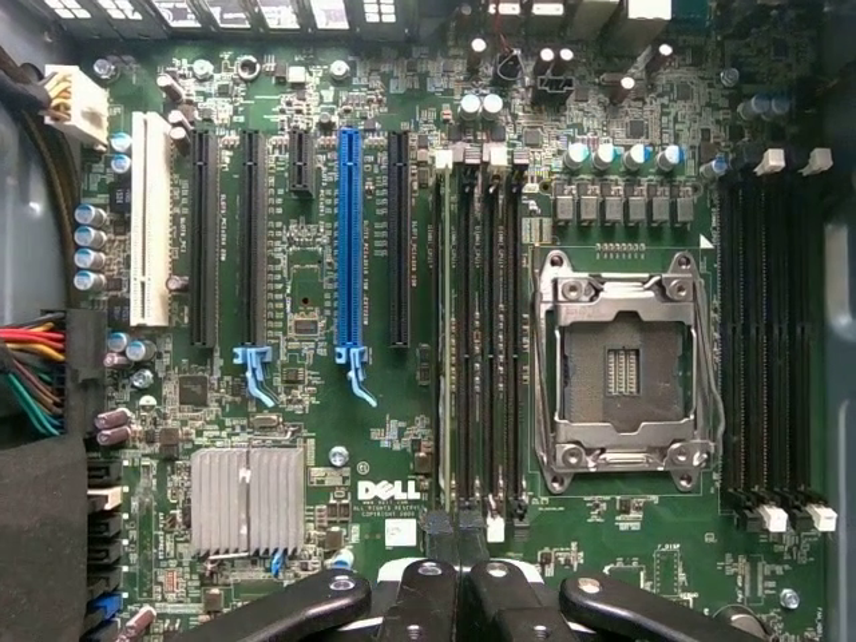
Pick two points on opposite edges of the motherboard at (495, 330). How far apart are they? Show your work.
Real span ≈ 30.3 cm
Edge pixels: (108, 336), (814, 326)
Apparent span = √((814 - 108)² + (336 - 326)²) = 706 px
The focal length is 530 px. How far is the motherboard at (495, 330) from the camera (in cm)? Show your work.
Distance = focal length · real span / apparent span = 530 · 30.3 / 706 = 22.7 cm
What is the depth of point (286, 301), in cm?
22.7
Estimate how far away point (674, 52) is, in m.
0.233
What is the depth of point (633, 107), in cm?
23.2
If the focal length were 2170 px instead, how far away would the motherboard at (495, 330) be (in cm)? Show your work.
Distance = focal length · real span / apparent span = 2170 · 30.3 / 706 = 93.1 cm
